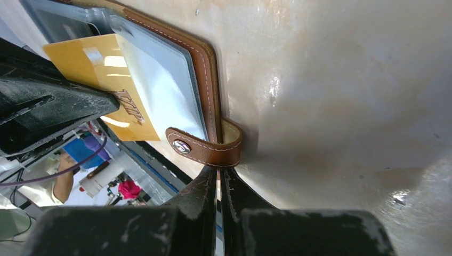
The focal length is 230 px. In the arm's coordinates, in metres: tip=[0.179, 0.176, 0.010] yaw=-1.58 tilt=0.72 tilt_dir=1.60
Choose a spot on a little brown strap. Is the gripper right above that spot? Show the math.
Little brown strap: at (215, 154)
Where the gripper would land: (222, 158)
Offset right in the picture ≈ 0.011 m, after correcting for the viewing angle (in raw pixels, the point is left of the landing spot)
Offset up in the picture ≈ 0.036 m
Picture right, in the arm's axes = (cos(yaw), sin(yaw)) = (cos(-1.58), sin(-1.58)) = (-0.009, -1.000)
Picture up, in the arm's axes = (-sin(yaw), cos(yaw)) = (1.000, -0.009)
Move = offset right × picture right + offset up × picture up = 0.011 × (-0.009, -1.000) + 0.036 × (1.000, -0.009) = (0.036, -0.011) m
New position = tip + move = (0.179, 0.176) + (0.036, -0.011) = (0.215, 0.165) m
Length of the move = √(0.036² + (-0.011)²) = 0.038 m
Lined up (within 0.02 m)? 0.038 ≥ 0.02, so no
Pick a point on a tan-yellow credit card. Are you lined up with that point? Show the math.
Tan-yellow credit card: at (87, 58)
Where the gripper would land: (222, 158)
Offset right in the picture ≈ -0.079 m
Offset up in the picture ≈ 0.052 m
Picture right, in the arm's axes = (cos(yaw), sin(yaw)) = (cos(-1.58), sin(-1.58)) = (-0.009, -1.000)
Picture up, in the arm's axes = (-sin(yaw), cos(yaw)) = (1.000, -0.009)
Move = offset right × picture right + offset up × picture up = -0.079 × (-0.009, -1.000) + 0.052 × (1.000, -0.009) = (0.053, 0.079) m
New position = tip + move = (0.179, 0.176) + (0.053, 0.079) = (0.232, 0.255) m
Length of the move = √(0.053² + 0.079²) = 0.095 m
Lined up (within 0.02 m)? 0.095 ≥ 0.02, so no
